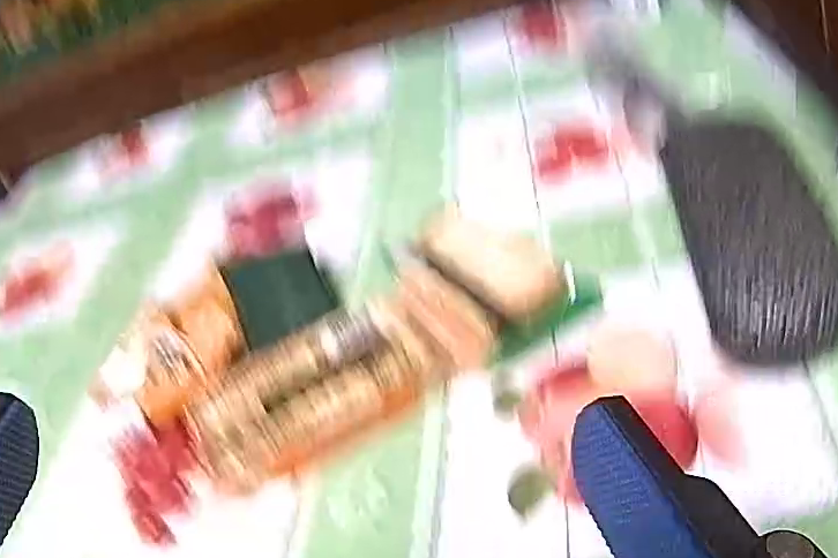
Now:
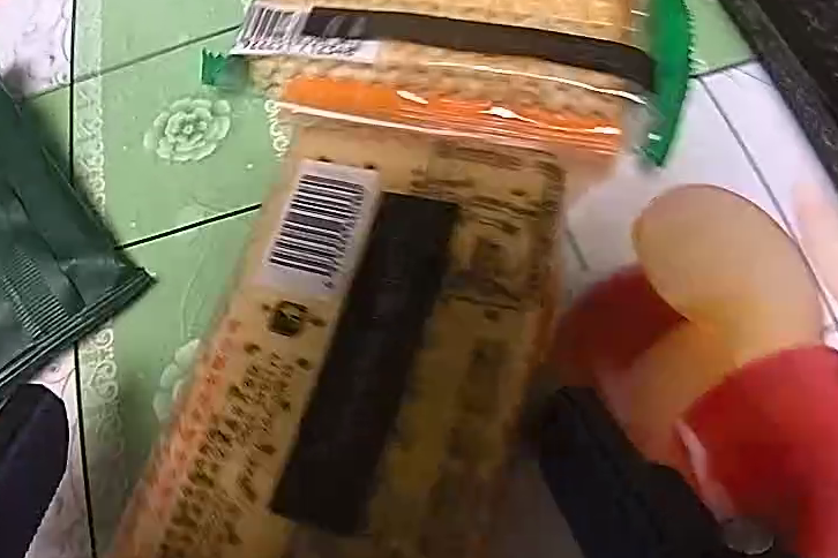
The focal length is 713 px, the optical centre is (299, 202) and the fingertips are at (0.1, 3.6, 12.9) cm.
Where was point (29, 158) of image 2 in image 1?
[322, 300]
